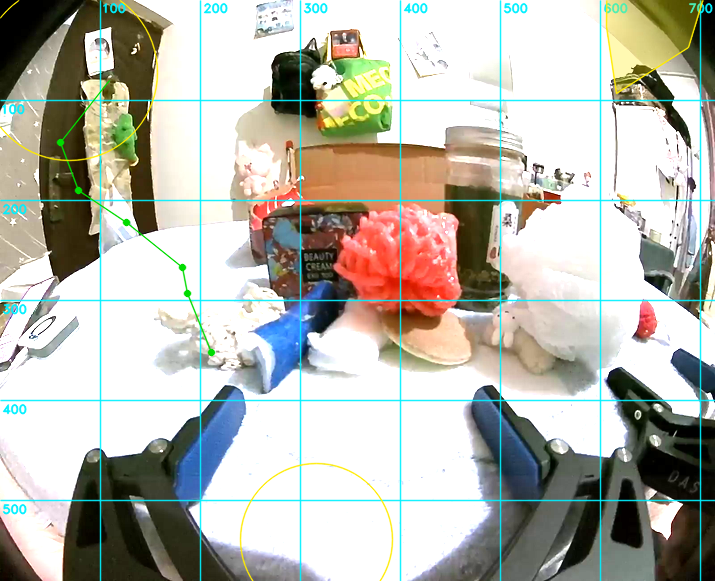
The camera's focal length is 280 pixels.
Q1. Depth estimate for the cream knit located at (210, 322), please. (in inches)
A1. ~4.6 inches

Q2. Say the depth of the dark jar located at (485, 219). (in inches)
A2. ~6.0 inches

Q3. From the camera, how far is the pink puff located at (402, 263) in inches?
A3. ~4.2 inches

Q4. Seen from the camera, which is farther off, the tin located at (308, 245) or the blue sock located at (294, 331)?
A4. the tin

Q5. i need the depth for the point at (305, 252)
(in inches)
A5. ~6.5 inches

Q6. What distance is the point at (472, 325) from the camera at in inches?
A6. ~6.4 inches

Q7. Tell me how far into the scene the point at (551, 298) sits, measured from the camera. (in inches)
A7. ~3.9 inches

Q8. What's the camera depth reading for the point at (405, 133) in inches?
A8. ~44.8 inches

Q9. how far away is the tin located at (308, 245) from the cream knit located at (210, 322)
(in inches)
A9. ~3.0 inches

